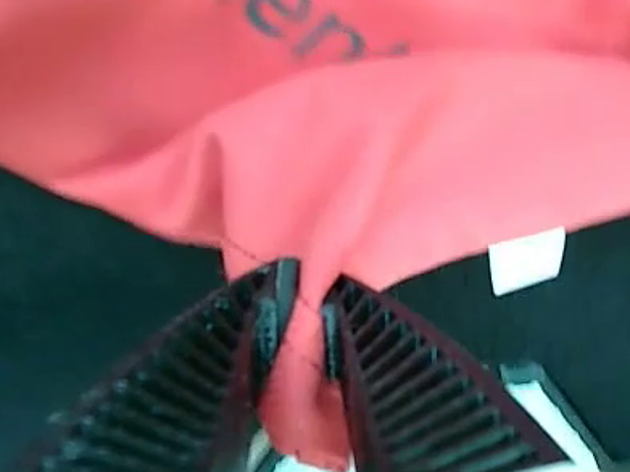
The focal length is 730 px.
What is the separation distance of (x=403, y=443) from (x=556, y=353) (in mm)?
113

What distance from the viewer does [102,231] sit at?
0.178 metres

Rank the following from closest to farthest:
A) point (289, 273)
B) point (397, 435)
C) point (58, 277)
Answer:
1. point (397, 435)
2. point (289, 273)
3. point (58, 277)

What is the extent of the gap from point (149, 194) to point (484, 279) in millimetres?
83

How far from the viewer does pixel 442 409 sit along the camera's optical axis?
0.313 ft

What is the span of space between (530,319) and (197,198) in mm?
90

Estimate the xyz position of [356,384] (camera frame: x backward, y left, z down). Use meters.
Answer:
(-0.105, -0.006, 0.021)

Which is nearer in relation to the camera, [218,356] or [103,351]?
[218,356]

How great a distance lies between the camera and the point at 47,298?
0.621ft

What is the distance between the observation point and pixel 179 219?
15.6 centimetres

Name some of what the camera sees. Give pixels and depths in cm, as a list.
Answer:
- white tag (527,261): 17.6 cm

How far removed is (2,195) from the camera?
6.92 inches

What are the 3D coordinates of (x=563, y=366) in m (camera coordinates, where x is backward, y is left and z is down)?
(-0.194, -0.066, 0.035)

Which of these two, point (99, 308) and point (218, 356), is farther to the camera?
point (99, 308)

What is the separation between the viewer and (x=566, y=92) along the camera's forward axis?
149 mm

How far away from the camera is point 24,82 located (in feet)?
0.489

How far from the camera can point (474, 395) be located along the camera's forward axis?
97 mm

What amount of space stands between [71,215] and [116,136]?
3.0 cm
